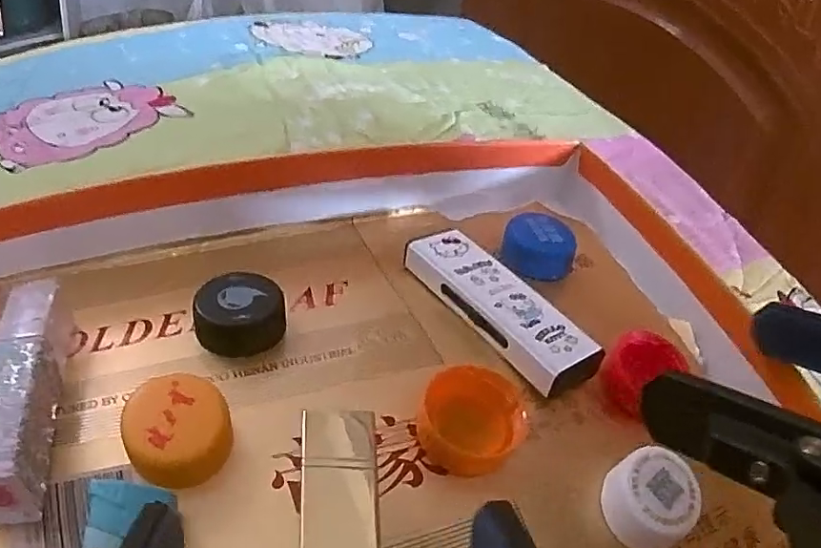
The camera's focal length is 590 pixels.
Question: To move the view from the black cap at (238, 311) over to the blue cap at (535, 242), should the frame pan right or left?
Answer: right

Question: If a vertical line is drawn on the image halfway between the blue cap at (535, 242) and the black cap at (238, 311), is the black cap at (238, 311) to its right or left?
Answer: left

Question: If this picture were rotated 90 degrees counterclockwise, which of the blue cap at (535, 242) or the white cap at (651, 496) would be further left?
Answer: the blue cap

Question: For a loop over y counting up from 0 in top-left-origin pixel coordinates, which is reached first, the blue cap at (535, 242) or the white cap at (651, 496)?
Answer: the blue cap

